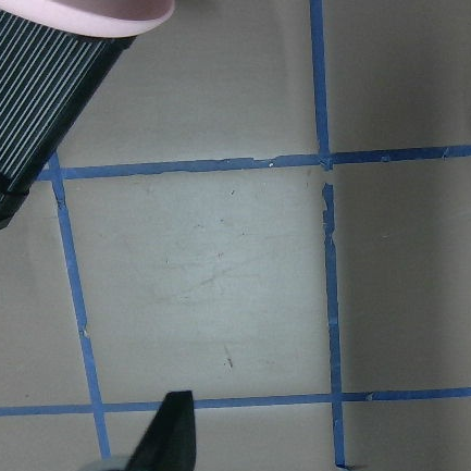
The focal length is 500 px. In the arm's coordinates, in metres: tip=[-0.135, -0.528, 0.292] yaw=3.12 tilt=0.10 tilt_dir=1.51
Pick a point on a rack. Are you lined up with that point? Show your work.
Rack: pixel (31, 93)
Spot straight below the gripper: (322, 213)
Offset right in the picture: about -0.234 m
Offset up in the picture: about 0.111 m
Picture right, in the arm's axes = (cos(yaw), sin(yaw)) = (cos(3.12), sin(3.12)) = (-1.000, 0.022)
Picture up, in the arm's axes = (-sin(yaw), cos(yaw)) = (-0.022, -1.000)
Move = offset right * picture right + offset up * picture up = -0.234 * (-1.000, 0.022) + 0.111 * (-0.022, -1.000) = (0.232, -0.116) m
Target = tip + move = (-0.135, -0.528) + (0.232, -0.116) = (0.097, -0.644) m
Distance to move = sqrt(0.232^2 + (-0.116)^2) = 0.259 m
Lined up (within 0.02 m)? 0.259 >= 0.02, so no
